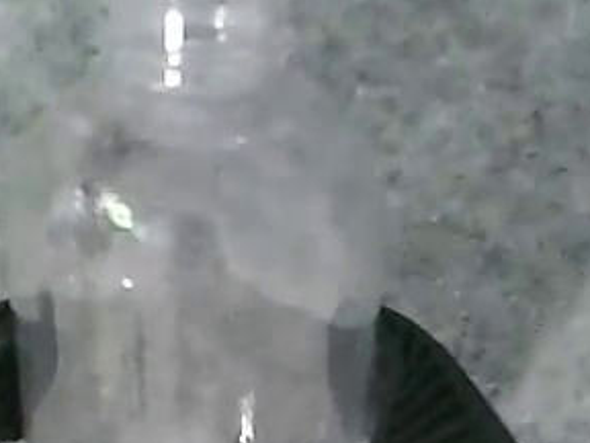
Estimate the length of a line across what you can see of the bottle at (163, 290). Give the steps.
Actual size ≈ 4.9 cm
Endpoints: (11, 290), (380, 290)
Size in the image = 380 - 11 = 369 px
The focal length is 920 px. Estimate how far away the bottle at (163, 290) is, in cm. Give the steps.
Depth = focal length · actual size / size in the image = 920 · 4.9 / 369 = 12.2 cm
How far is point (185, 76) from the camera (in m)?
0.109
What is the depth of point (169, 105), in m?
0.110
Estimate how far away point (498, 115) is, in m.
0.119
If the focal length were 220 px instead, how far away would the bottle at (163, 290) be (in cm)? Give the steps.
Depth = focal length · actual size / size in the image = 220 · 4.9 / 369 = 2.9 cm
